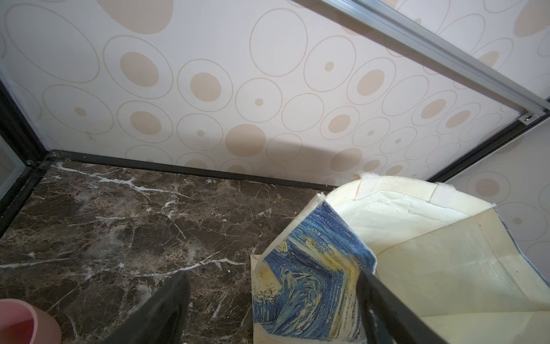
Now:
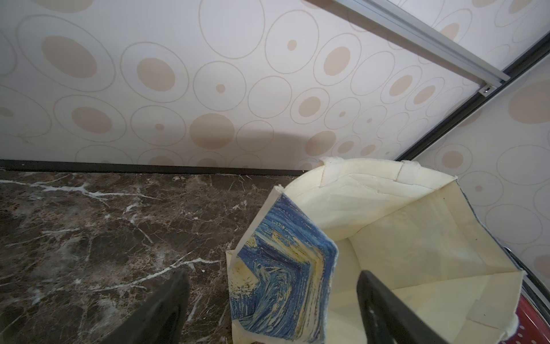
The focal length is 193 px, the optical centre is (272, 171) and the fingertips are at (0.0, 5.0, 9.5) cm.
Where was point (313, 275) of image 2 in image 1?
[348, 282]
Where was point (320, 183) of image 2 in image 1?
[354, 196]
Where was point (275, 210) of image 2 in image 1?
[313, 216]
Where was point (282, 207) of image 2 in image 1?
[322, 214]
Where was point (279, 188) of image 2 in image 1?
[321, 196]
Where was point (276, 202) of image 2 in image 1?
[315, 209]
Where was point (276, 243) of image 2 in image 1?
[309, 249]
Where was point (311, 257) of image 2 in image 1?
[346, 265]
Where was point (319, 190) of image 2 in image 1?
[352, 203]
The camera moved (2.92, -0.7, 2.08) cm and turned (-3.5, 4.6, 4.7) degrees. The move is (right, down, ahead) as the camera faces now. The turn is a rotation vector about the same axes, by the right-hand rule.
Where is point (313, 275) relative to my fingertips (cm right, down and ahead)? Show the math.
Same point in image 1: (348, 282)
Lens distortion: small
With the camera's turn undone = (348, 282) rotated by (3.5, -4.6, -4.7) degrees = (336, 258)
Disparity in x = 336 - 313 = 23 px
Pixels from centre = 336 - 272 = 64 px
Depth = (focal length * move right - pixels from centre * move ahead) / disparity = (193 * 2.92 - 64 * 2.08) / 23 = (563.56 - 133.12) / 23 = 430.44 / 23 = 18.7 cm
Right of the camera ≈ 3.9 cm
Down from the camera ≈ 9.4 cm
From the fingertips = (right, down, depth) - fingertips = (3.9, 9.4, 18.7) - (0.0, 5.0, 9.5) = (3.9, 4.4, 9.2) cm
Between the fingers? no
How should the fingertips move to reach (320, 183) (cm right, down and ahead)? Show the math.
Same point in image 1: (354, 196)
Lens distortion: small
With the camera's turn undone = (354, 196) rotated by (3.5, -4.6, -4.7) degrees = (337, 178)
Disparity in x = 337 - 320 = 17 px
Pixels from centre = 337 - 272 = 65 px
Depth = (focal length * move right - pixels from centre * move ahead) / disparity = (193 * 2.92 - 65 * 2.08) / 17 = (563.56 - 135.2) / 17 = 428.36 / 17 = 25.2 cm
Right of the camera = (x - centre x) * depth / focal length = (320 - 272) * 25.2 / 193 = 6.3 cm
Down from the camera = (y - centre y) * depth / focal length = (183 - 171) * 25.2 / 193 = 1.6 cm
From the fingertips = (right, down, depth) - fingertips = (6.3, 1.6, 25.2) - (0.0, 5.0, 9.5) = (6.3, -3.4, 15.7) cm
Between the fingers? no
